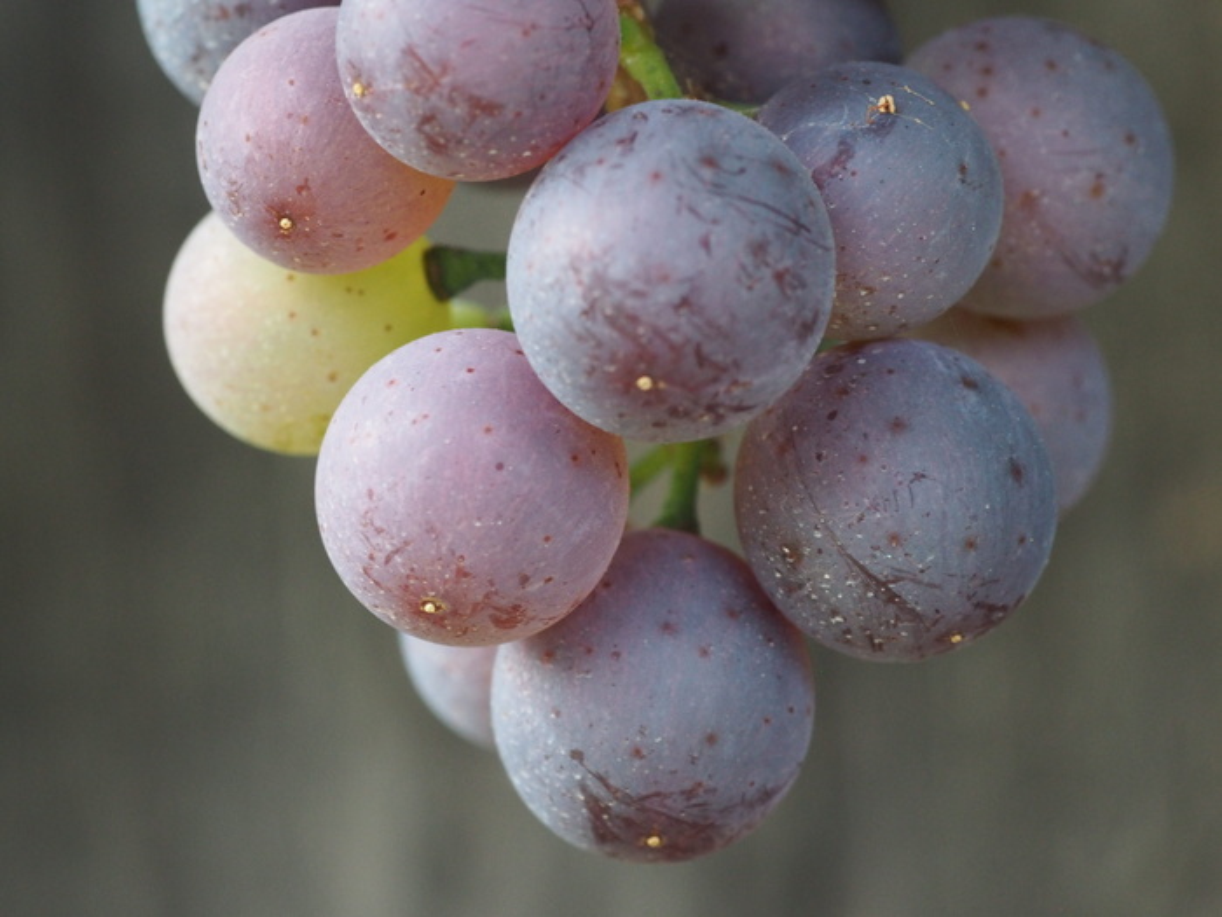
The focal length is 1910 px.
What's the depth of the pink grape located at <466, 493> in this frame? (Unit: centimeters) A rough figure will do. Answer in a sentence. The pink grape located at <466, 493> is at a depth of 8 centimetres.
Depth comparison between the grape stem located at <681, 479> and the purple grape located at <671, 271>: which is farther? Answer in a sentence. Of the two, the grape stem located at <681, 479> and the purple grape located at <671, 271>, the farther is the grape stem.
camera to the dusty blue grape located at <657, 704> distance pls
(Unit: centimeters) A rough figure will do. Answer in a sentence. In this image, the depth of the dusty blue grape located at <657, 704> is roughly 9 centimetres.
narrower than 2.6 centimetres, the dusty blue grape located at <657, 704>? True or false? True
